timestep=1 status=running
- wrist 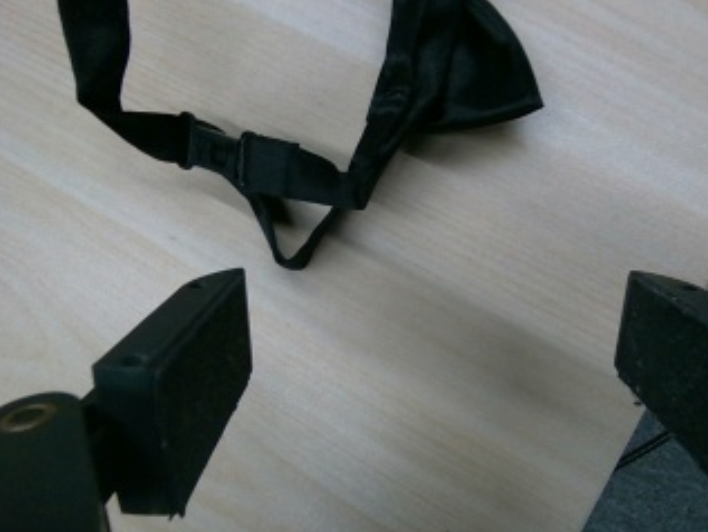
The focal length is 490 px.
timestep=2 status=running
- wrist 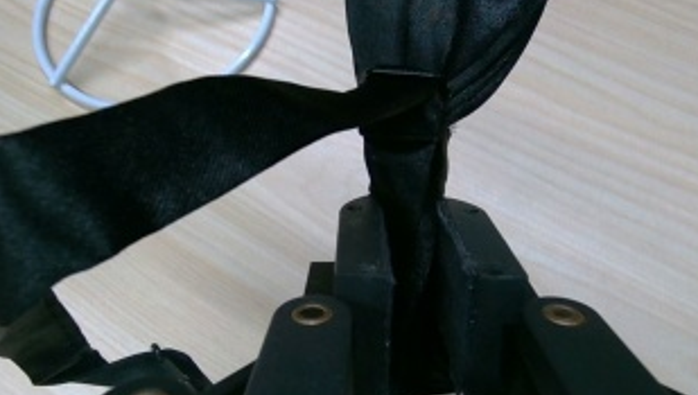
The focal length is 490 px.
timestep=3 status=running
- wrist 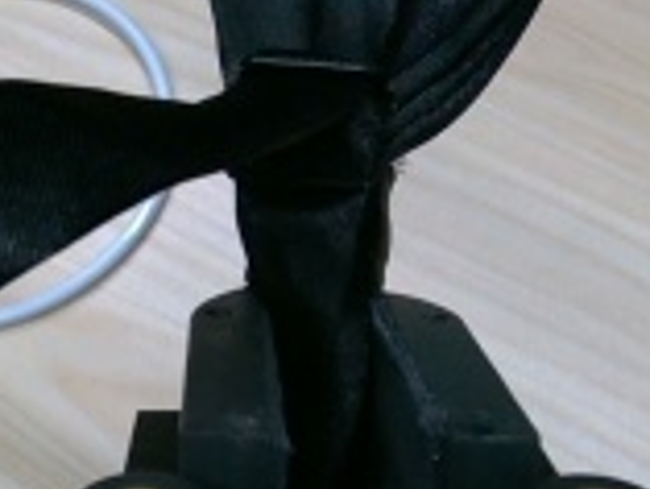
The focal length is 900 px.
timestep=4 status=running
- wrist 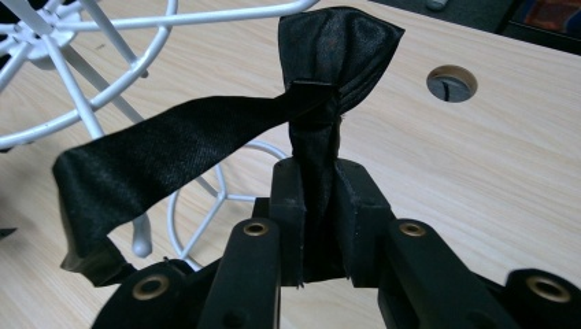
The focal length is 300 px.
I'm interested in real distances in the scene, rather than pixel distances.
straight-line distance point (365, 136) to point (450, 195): 9.3 cm
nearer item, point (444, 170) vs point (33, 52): point (33, 52)
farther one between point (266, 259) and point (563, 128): point (563, 128)
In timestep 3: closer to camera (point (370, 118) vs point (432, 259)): point (370, 118)
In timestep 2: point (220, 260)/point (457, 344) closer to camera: point (457, 344)
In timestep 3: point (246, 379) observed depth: 8.1 cm
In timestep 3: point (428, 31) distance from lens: 9.3 cm
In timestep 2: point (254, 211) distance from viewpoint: 23.3 cm
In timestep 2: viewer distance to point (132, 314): 22.0 cm
